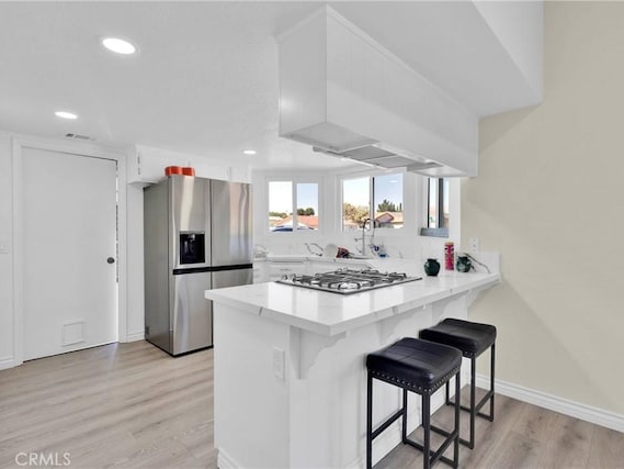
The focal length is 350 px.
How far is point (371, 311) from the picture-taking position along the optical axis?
1455mm

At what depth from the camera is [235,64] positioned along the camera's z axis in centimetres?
201

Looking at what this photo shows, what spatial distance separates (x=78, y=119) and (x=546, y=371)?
13.4 feet

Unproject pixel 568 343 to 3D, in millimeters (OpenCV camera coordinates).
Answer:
(1746, 738, 2313)

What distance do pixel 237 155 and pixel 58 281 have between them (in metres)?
2.28

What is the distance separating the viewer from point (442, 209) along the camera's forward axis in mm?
4012

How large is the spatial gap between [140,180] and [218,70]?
7.25 feet

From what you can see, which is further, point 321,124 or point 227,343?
point 227,343

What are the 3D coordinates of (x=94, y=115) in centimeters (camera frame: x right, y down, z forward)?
(-173, -94, 288)

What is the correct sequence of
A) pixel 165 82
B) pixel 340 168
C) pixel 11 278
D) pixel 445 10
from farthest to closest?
pixel 340 168
pixel 11 278
pixel 165 82
pixel 445 10

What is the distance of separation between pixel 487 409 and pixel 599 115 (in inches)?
81.0

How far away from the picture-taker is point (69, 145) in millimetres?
3679

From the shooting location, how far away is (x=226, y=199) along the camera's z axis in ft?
12.9

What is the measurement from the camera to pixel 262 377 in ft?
5.24

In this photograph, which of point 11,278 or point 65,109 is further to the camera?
point 11,278

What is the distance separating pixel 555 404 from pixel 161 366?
3203 millimetres

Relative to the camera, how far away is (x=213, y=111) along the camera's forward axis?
276 centimetres

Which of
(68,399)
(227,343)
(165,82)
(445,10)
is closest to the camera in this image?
(445,10)

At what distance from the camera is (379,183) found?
476 centimetres

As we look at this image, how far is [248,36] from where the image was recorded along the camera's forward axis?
171 cm

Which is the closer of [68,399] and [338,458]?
[338,458]

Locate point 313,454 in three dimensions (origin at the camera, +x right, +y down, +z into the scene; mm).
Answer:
(7, 974, 1560)

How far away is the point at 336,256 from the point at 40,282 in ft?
10.8
